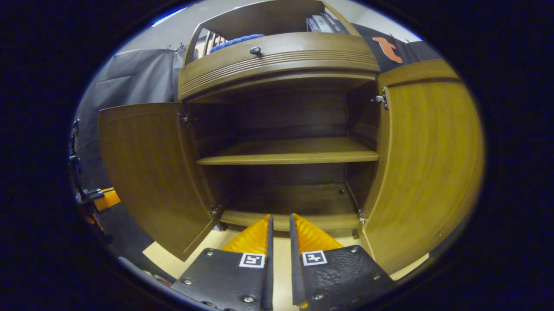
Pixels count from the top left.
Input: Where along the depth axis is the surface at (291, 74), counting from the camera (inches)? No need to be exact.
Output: 10 inches
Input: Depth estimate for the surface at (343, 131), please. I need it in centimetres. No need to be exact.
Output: 53 centimetres
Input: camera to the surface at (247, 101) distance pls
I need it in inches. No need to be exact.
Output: 22 inches
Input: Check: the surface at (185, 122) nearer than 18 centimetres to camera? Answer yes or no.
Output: no
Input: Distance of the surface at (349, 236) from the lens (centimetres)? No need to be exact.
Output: 43 centimetres
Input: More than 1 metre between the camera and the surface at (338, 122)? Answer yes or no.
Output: no
